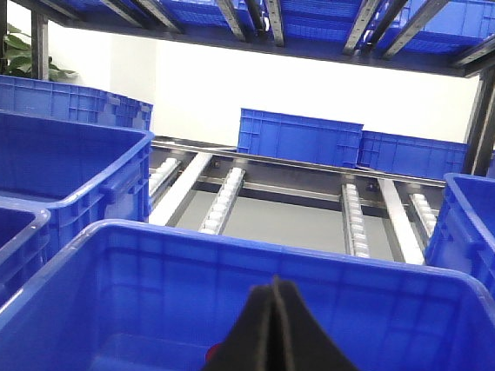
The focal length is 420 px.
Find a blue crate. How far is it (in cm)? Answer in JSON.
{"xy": [297, 138], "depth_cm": 138.5}
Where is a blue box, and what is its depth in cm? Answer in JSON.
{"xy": [111, 329], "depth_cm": 51.9}
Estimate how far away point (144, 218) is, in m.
0.772
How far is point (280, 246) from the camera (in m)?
0.465
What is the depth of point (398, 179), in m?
1.082
